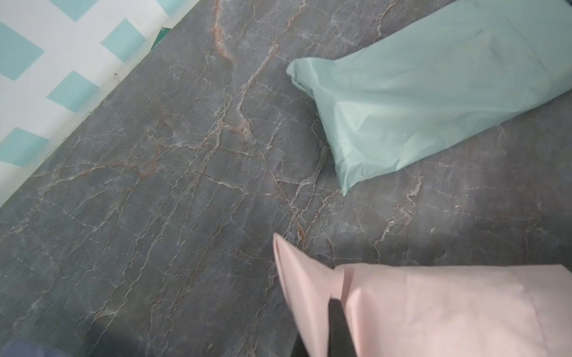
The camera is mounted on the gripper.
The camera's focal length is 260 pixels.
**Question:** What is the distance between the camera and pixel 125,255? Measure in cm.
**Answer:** About 18.5 cm from the camera.

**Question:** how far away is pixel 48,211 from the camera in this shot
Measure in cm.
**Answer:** About 20.9 cm.

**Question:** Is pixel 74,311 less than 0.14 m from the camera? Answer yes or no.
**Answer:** no

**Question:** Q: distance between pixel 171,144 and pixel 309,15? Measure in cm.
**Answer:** Around 14.1 cm.

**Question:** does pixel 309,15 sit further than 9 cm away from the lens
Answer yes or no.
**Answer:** yes

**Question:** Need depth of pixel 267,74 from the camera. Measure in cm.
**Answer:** I'd estimate 19.6 cm.

